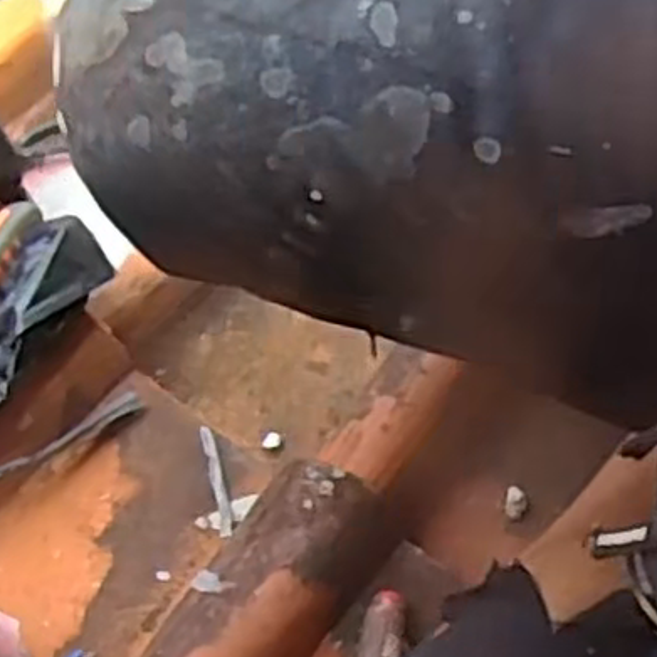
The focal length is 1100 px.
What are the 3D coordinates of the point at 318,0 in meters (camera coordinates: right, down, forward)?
(-0.004, -0.093, 0.337)

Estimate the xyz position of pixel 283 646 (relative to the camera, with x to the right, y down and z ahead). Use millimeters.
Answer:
(-22, 156, 530)

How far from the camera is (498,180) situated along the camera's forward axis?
0.33 meters

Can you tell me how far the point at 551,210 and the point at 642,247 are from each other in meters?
0.03

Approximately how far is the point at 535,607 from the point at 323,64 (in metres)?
0.24

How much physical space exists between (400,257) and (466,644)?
176 mm

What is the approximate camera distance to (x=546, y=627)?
446 millimetres

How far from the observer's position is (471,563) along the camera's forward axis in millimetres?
628

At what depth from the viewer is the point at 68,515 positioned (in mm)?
589

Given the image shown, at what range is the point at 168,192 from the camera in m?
0.36

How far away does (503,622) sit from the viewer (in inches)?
17.74

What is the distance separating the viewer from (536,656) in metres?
0.43

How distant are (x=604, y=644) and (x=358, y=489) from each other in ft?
0.57

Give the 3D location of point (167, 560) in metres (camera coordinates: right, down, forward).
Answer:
(-0.088, 0.127, 0.588)

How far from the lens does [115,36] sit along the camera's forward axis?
1.149 ft

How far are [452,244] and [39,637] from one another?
0.33 metres

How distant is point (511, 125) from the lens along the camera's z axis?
1.084 ft
